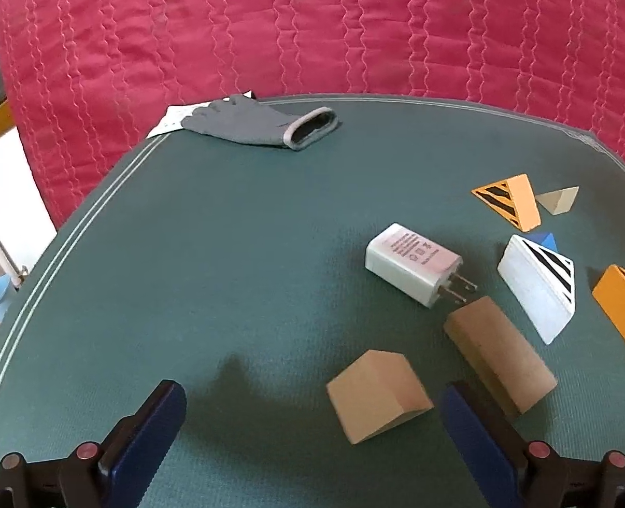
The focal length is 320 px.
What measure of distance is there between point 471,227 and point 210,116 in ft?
1.059

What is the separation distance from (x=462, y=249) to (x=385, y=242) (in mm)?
62

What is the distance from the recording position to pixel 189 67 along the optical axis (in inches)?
16.83

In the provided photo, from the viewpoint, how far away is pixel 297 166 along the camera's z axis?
276 millimetres

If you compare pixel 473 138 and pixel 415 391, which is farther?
pixel 473 138

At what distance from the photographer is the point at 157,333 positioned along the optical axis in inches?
6.15

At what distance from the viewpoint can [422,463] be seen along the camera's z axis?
10.1 centimetres

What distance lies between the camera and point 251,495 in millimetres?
96

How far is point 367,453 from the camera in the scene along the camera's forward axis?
10.7 cm

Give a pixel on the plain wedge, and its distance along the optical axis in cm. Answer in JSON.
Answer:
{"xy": [378, 406], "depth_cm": 10.7}

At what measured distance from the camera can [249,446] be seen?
11.2cm

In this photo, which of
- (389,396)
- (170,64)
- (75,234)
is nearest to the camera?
(389,396)

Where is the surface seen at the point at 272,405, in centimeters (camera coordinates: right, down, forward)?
(-1.7, 6.4, 12.5)

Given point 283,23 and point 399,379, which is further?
point 283,23

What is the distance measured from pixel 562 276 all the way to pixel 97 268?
0.984ft

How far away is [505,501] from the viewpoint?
4.9 cm

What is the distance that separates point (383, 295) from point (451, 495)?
106mm

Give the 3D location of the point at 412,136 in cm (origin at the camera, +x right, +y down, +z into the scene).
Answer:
(10.7, -13.0, 32.2)
